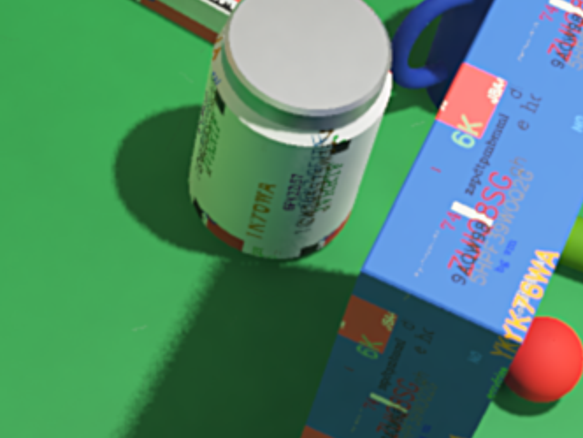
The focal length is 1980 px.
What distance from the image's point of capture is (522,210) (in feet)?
2.041

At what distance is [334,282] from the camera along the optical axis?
0.941 m

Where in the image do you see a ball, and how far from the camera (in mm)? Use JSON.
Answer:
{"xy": [547, 361], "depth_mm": 892}

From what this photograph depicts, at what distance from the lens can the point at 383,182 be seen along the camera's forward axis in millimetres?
975

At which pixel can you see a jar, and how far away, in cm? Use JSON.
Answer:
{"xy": [288, 116], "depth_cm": 84.4}

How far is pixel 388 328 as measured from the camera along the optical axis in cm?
62.1

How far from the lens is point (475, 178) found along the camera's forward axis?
62.6 centimetres

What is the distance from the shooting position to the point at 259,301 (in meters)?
0.929

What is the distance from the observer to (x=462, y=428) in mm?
651
